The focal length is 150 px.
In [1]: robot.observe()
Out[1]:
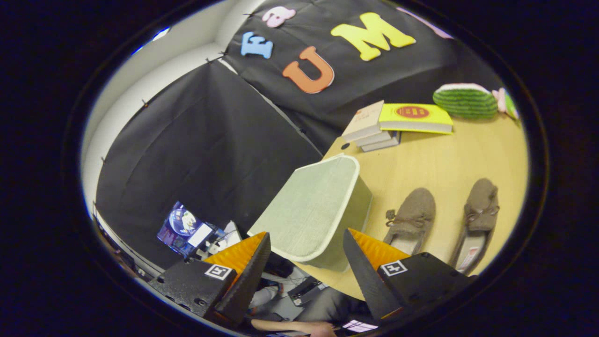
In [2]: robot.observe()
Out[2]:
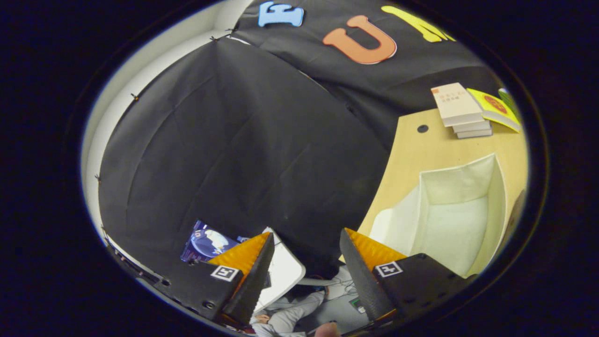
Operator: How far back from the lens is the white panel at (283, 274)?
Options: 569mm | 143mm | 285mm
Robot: 569mm
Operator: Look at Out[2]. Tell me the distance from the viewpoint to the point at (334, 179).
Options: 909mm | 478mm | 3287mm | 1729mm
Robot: 909mm
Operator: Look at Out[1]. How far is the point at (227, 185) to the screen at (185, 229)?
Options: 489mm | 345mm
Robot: 489mm
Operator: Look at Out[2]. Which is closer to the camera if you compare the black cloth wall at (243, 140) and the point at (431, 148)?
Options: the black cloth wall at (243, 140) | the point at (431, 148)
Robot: the point at (431, 148)
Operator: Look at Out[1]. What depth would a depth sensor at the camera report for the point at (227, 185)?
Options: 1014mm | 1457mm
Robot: 1014mm
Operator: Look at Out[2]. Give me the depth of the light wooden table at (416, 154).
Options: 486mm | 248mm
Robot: 486mm
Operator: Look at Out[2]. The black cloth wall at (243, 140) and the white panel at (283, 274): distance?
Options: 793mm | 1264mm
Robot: 793mm
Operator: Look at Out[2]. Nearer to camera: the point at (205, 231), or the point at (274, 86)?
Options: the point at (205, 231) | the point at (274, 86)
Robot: the point at (205, 231)
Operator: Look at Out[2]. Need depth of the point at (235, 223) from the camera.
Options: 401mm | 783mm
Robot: 783mm
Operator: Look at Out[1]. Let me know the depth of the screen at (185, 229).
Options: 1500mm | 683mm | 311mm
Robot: 683mm
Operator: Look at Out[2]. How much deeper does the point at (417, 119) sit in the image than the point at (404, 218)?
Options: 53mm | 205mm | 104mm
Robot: 205mm
